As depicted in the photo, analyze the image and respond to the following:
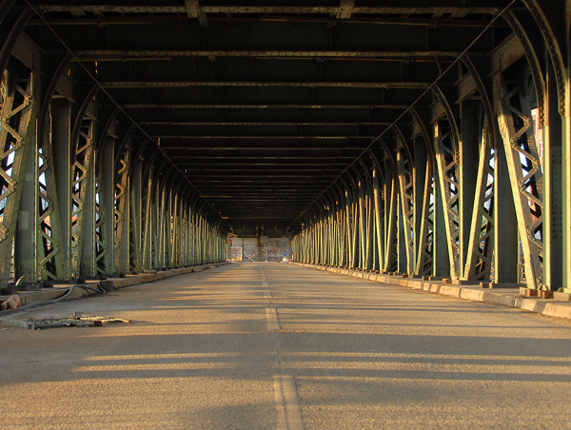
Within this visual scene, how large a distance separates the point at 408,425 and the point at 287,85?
15258 mm

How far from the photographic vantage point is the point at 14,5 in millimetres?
13105

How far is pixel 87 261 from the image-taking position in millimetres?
19965

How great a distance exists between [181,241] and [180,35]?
32871 mm

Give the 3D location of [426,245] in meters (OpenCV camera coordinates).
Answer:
(4.67, 1.02, 22.94)

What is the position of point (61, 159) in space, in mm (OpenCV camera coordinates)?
(-5738, -1425, 17589)

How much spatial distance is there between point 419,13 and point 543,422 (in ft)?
38.0

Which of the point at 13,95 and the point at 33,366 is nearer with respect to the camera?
the point at 33,366

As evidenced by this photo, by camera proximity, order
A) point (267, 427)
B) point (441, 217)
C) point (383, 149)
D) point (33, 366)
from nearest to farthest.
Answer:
1. point (267, 427)
2. point (33, 366)
3. point (441, 217)
4. point (383, 149)

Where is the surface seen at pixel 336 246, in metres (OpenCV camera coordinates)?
(3.76, 2.36, 51.22)

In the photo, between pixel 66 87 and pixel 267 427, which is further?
pixel 66 87

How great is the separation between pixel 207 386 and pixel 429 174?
17967 millimetres

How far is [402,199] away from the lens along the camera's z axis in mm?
25995

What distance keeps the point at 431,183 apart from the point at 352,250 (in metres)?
17.7

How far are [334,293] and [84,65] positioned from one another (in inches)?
346

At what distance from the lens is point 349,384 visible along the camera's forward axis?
5.67 m

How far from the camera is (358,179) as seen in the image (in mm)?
38774

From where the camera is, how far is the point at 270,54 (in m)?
16.3

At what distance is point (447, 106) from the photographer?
1867 centimetres

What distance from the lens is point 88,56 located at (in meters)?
16.5

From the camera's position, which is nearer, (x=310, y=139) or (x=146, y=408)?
(x=146, y=408)

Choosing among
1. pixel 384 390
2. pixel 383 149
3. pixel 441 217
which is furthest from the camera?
pixel 383 149

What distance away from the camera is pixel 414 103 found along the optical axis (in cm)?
2152
